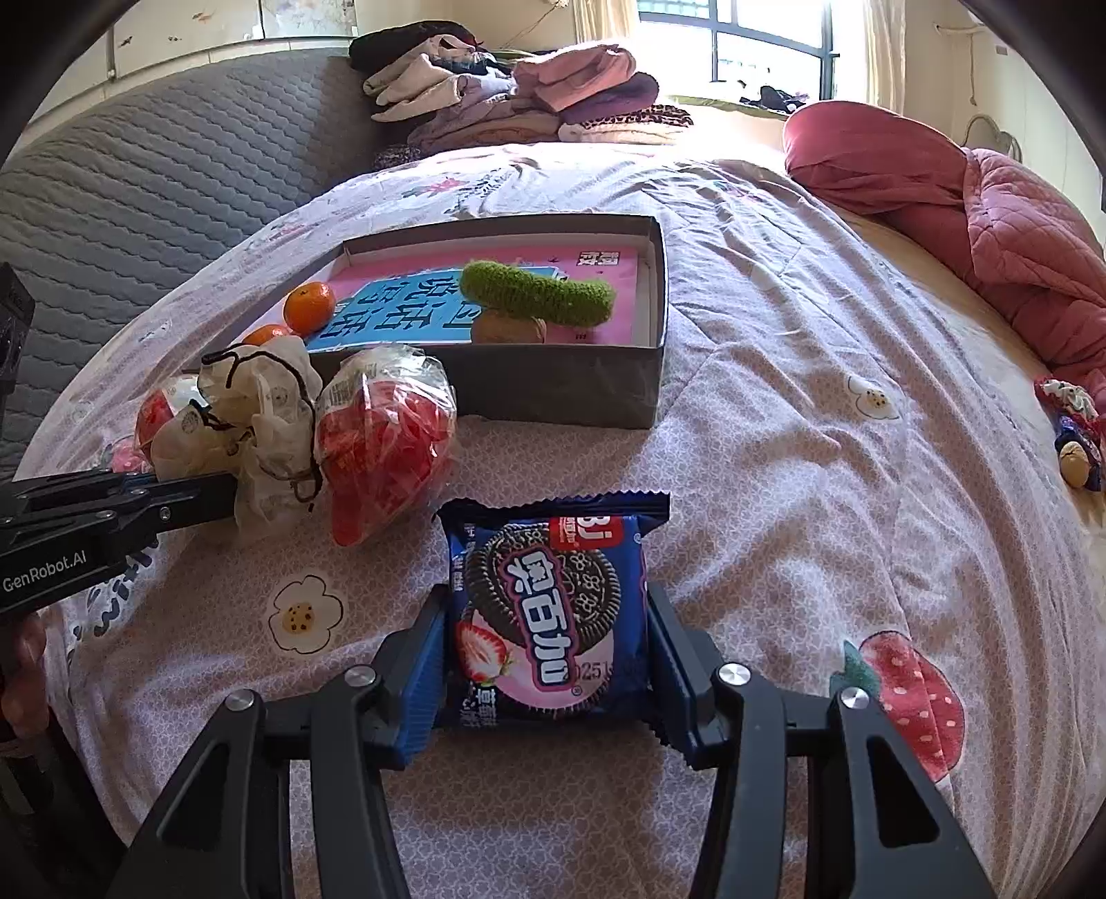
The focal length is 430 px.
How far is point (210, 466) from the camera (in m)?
0.13
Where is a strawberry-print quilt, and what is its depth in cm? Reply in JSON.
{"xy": [877, 523], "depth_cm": 12.8}
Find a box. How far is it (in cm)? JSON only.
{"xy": [601, 385], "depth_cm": 16.2}
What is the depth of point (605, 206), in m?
0.41
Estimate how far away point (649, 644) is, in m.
0.10
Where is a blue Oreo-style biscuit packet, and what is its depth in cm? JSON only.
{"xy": [547, 581], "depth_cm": 10.4}
